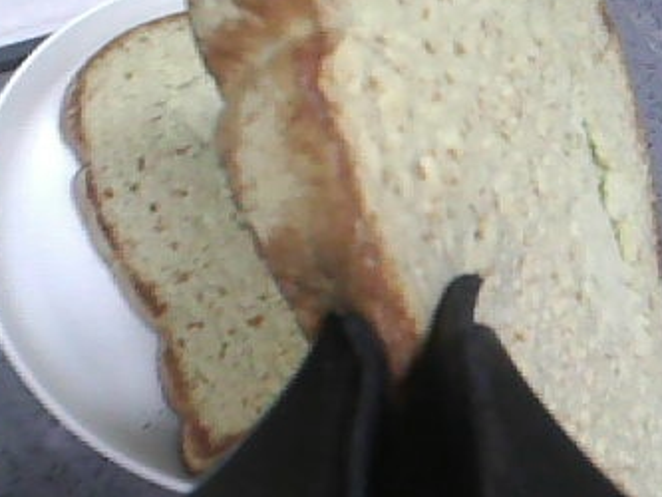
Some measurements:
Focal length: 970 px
<question>i need the depth for point (134, 42)</question>
<answer>31.5 centimeters</answer>
<question>How far back from the lens is point (392, 239)?</question>
<answer>11.6 centimeters</answer>
<question>Point (54, 287) or point (305, 406), which one's closer?</question>
<answer>point (305, 406)</answer>
